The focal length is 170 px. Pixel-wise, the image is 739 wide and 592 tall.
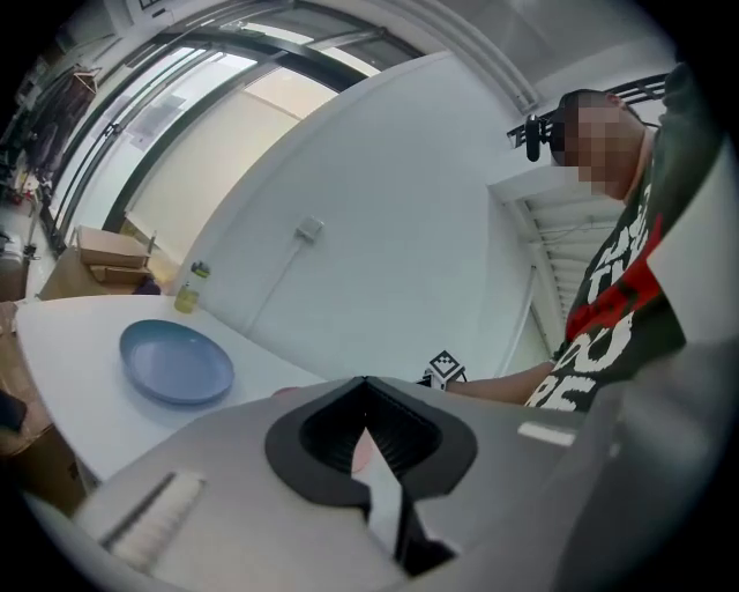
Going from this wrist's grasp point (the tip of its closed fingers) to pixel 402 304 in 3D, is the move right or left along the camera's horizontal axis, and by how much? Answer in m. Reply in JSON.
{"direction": "right", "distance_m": 0.169}

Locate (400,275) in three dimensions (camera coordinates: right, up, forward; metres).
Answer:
(0.162, 0.090, 0.848)

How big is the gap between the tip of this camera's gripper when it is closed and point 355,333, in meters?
0.69

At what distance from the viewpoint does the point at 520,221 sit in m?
1.18

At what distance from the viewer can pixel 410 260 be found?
0.86 m

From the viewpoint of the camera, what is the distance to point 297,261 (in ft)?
2.21

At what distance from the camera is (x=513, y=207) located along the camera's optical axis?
1.12 meters

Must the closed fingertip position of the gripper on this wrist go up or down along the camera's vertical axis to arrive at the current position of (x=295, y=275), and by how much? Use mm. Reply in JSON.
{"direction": "up", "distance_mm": 127}

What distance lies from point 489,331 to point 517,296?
0.58 m

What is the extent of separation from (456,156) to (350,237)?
3.283ft

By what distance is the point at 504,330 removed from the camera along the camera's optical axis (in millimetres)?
1320

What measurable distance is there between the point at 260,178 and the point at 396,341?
3.192 feet

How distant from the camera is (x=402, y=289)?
86.0 cm

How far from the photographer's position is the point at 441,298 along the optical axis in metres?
0.96

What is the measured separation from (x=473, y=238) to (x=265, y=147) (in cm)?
141.8

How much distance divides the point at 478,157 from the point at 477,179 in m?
0.24

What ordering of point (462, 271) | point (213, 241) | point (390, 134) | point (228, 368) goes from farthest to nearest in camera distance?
point (462, 271) > point (390, 134) > point (213, 241) > point (228, 368)

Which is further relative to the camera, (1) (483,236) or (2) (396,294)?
(1) (483,236)

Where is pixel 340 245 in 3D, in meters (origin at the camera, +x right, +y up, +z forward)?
(-0.118, 0.208, 0.731)

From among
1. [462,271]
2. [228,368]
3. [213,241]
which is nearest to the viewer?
[228,368]

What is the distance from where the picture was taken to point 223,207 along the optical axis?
1.706ft

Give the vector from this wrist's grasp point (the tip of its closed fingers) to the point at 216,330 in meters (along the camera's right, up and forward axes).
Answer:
(-0.519, -0.070, 0.367)

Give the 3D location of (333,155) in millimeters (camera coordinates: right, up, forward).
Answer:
(-157, 637, 672)

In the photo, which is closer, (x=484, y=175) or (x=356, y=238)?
(x=356, y=238)

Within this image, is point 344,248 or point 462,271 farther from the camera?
point 462,271

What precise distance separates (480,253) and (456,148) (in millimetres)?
776

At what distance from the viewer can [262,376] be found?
0.43 m
